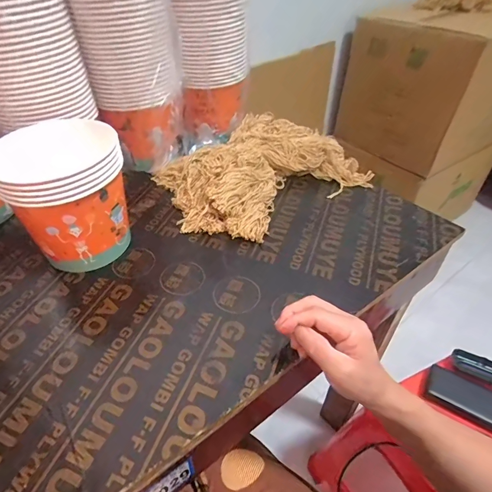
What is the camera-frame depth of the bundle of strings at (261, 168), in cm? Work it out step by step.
Opposite edges: (178, 224), (338, 143)
Physical size across the view ≈ 33.5 cm
Size in the image = √((338 - 178)² + (224 - 143)²) = 179 px
Focal length ≈ 340 px
Depth = focal length × physical size / size in the image = 340 × 33.5 / 179 = 63.6 cm
